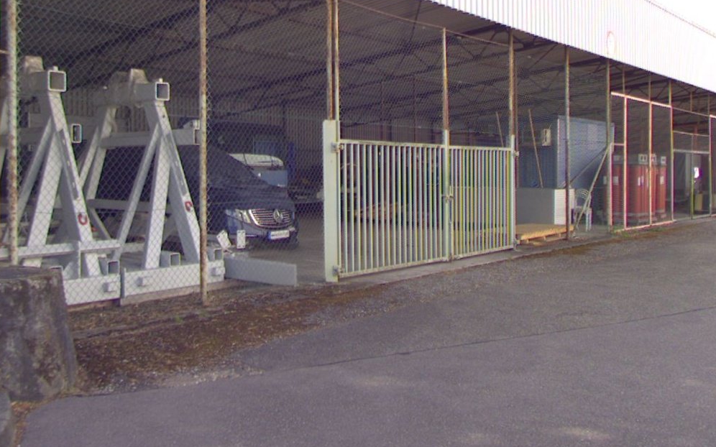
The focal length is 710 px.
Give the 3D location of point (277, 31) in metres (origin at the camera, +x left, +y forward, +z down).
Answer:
(2.10, 18.18, -4.79)

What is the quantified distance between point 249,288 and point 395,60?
1607 centimetres

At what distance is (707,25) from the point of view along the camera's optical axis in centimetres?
2226

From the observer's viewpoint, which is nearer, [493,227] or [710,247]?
[493,227]

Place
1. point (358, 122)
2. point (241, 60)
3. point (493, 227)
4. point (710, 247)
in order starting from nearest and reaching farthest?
1. point (493, 227)
2. point (710, 247)
3. point (241, 60)
4. point (358, 122)

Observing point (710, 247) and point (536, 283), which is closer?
point (536, 283)

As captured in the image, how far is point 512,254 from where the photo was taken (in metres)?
12.5

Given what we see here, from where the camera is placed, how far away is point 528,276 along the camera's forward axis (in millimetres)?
10702

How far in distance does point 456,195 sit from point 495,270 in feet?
4.66

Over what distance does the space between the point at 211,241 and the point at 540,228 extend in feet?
25.3

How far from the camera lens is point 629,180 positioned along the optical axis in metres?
18.3

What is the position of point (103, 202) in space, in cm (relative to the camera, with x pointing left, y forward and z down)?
(357, 967, -28)

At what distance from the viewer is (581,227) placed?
1850 cm

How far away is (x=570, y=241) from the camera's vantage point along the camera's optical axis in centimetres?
1503

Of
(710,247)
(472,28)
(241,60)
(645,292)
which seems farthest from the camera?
(241,60)

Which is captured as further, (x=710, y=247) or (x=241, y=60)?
(x=241, y=60)

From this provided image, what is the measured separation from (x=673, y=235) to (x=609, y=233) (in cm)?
163

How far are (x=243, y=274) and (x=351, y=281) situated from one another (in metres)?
1.49

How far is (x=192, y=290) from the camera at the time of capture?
8.19 m

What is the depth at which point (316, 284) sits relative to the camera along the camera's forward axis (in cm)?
905

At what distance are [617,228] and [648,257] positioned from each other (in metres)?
4.36

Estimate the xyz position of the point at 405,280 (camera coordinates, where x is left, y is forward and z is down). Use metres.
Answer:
(-0.60, 9.57, 0.72)

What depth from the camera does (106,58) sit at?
16.7 m
